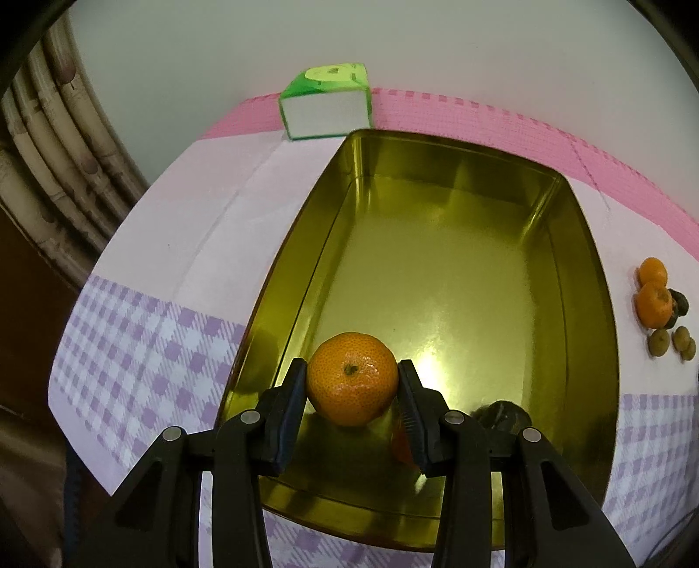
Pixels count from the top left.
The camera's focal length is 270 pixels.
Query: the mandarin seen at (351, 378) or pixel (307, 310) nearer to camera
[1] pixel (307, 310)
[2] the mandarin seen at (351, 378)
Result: 2
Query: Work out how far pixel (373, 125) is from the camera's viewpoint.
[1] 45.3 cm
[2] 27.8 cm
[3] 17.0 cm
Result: 2
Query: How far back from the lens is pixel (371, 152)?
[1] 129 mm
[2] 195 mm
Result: 2
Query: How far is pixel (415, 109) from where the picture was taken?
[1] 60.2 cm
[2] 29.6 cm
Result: 2
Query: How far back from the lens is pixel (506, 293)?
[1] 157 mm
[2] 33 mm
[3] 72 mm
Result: 1
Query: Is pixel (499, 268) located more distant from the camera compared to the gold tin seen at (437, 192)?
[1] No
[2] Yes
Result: 1
